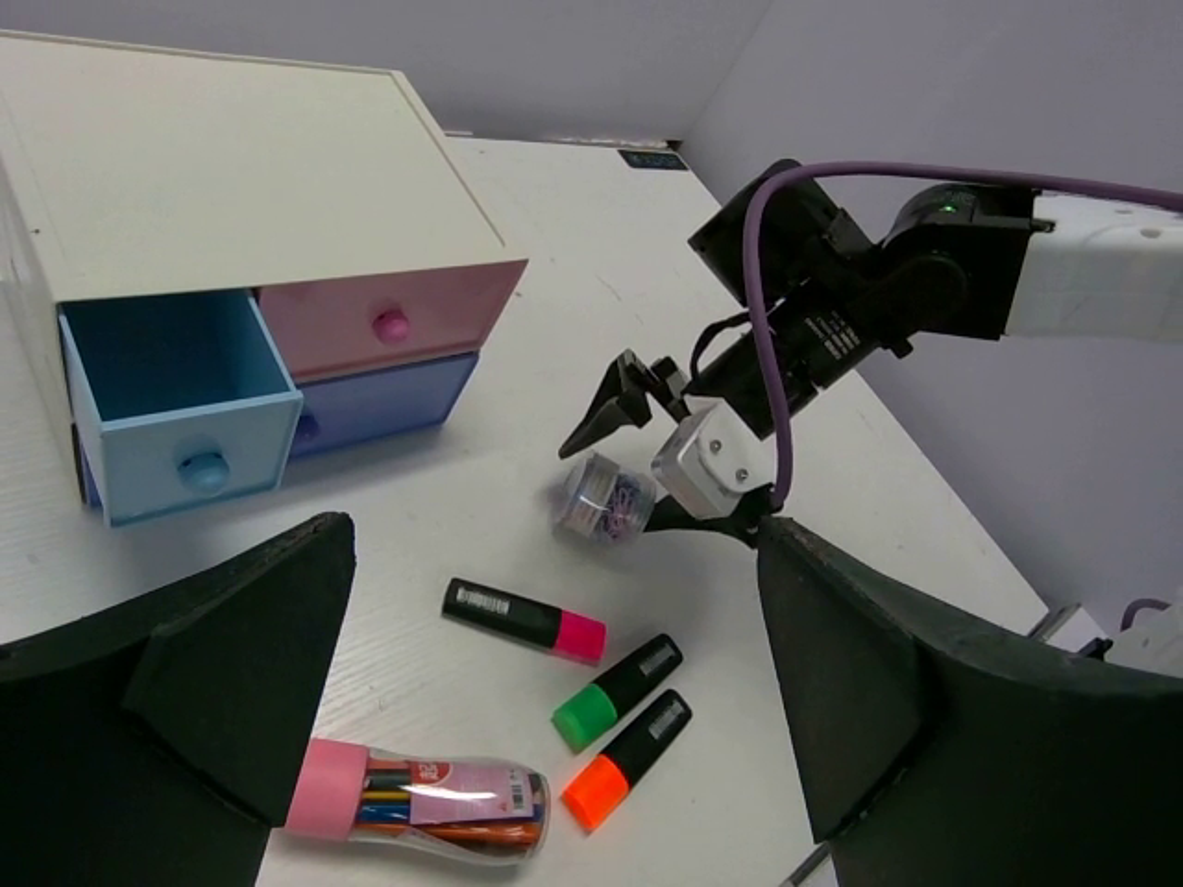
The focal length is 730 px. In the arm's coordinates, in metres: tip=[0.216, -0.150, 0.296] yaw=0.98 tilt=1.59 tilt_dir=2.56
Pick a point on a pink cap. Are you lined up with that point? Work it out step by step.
Pink cap: at (322, 812)
Going straight down, the gripper lands at: (316, 814)
Gap right in the image ≈ 0.002 m
Gap up in the image ≈ 0.002 m
Image right, in the arm's axes = (cos(yaw), sin(yaw)) = (cos(0.98), sin(0.98)) = (0.557, 0.830)
Image up, in the arm's axes = (-sin(yaw), cos(yaw)) = (-0.830, 0.557)
Move = gap right · image right + gap up · image up = 0.002 · (0.557, 0.830) + 0.002 · (-0.830, 0.557) = (-0.001, 0.003) m
Goal = tip + move = (0.216, -0.150) + (-0.001, 0.003) = (0.215, -0.147) m
Length of the move = √((-0.001)² + 0.003²) = 0.003 m
Lined up (within 0.02 m)? 0.003 < 0.02, so yes
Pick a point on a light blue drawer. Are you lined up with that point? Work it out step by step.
Light blue drawer: at (150, 361)
Going straight down, the gripper lands at: (316, 814)
Gap right in the image ≈ -0.132 m
Gap up in the image ≈ 0.170 m
Image right, in the arm's axes = (cos(yaw), sin(yaw)) = (cos(0.98), sin(0.98)) = (0.557, 0.830)
Image up, in the arm's axes = (-sin(yaw), cos(yaw)) = (-0.830, 0.557)
Move = gap right · image right + gap up · image up = -0.132 · (0.557, 0.830) + 0.170 · (-0.830, 0.557) = (-0.215, -0.015) m
Goal = tip + move = (0.216, -0.150) + (-0.215, -0.015) = (0.001, -0.165) m
Length of the move = √((-0.215)² + (-0.015)²) = 0.216 m
Lined up (within 0.02 m)? 0.216 ≥ 0.02, so no
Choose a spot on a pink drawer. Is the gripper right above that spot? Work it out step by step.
Pink drawer: at (355, 324)
Going straight down, the gripper lands at: (316, 814)
Gap right in the image ≈ -0.048 m, ignoring height (the point only appears right of the landing spot because of the viewpoint)
Gap up in the image ≈ 0.211 m
Image right, in the arm's axes = (cos(yaw), sin(yaw)) = (cos(0.98), sin(0.98)) = (0.557, 0.830)
Image up, in the arm's axes = (-sin(yaw), cos(yaw)) = (-0.830, 0.557)
Move = gap right · image right + gap up · image up = -0.048 · (0.557, 0.830) + 0.211 · (-0.830, 0.557) = (-0.202, 0.078) m
Goal = tip + move = (0.216, -0.150) + (-0.202, 0.078) = (0.014, -0.072) m
Length of the move = √((-0.202)² + 0.078²) = 0.217 m
Lined up (within 0.02 m)? 0.217 ≥ 0.02, so no
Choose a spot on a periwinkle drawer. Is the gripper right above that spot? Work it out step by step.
Periwinkle drawer: at (403, 398)
Going straight down, the gripper lands at: (316, 814)
Gap right in the image ≈ -0.006 m, ignoring height (the point only appears right of the landing spot because of the viewpoint)
Gap up in the image ≈ 0.242 m
Image right, in the arm's axes = (cos(yaw), sin(yaw)) = (cos(0.98), sin(0.98)) = (0.557, 0.830)
Image up, in the arm's axes = (-sin(yaw), cos(yaw)) = (-0.830, 0.557)
Move = gap right · image right + gap up · image up = -0.006 · (0.557, 0.830) + 0.242 · (-0.830, 0.557) = (-0.204, 0.130) m
Goal = tip + move = (0.216, -0.150) + (-0.204, 0.130) = (0.012, -0.020) m
Length of the move = √((-0.204)² + 0.130²) = 0.242 m
Lined up (within 0.02 m)? 0.242 ≥ 0.02, so no
